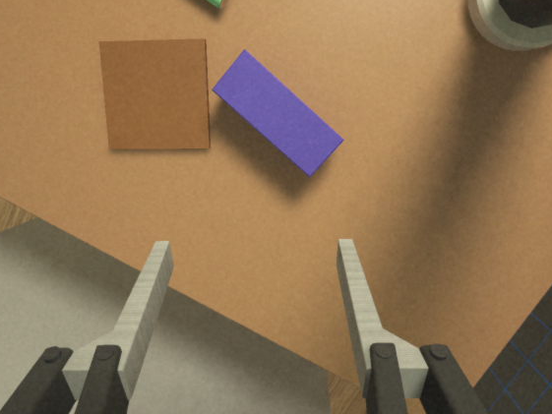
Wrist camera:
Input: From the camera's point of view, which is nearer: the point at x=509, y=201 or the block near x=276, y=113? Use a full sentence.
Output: Comparing how far the point at x=509, y=201 and the block near x=276, y=113 are from the camera, the nearer is the block near x=276, y=113.
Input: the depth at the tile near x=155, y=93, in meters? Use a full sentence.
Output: The tile near x=155, y=93 appears at a camera distance of 0.349 metres.
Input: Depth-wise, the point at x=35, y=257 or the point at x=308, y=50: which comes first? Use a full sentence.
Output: Comparing the point at x=35, y=257 with the point at x=308, y=50, the nearer to the camera is the point at x=308, y=50.
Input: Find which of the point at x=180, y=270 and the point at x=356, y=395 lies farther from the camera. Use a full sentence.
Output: Of the point at x=180, y=270 and the point at x=356, y=395, the more remote from the camera is the point at x=356, y=395.
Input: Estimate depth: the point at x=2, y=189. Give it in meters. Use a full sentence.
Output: From where the picture was taken, the point at x=2, y=189 is about 0.384 metres away.
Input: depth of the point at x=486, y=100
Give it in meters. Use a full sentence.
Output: As far as I can tell, the point at x=486, y=100 is 0.339 metres from the camera.
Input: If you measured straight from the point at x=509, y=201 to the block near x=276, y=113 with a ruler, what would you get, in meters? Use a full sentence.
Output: The block near x=276, y=113 lies at a distance from the point at x=509, y=201 of about 0.216 metres.
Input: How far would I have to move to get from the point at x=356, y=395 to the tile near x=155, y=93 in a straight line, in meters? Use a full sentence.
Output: The segment joining the point at x=356, y=395 and the tile near x=155, y=93 has a length of 1.044 metres.
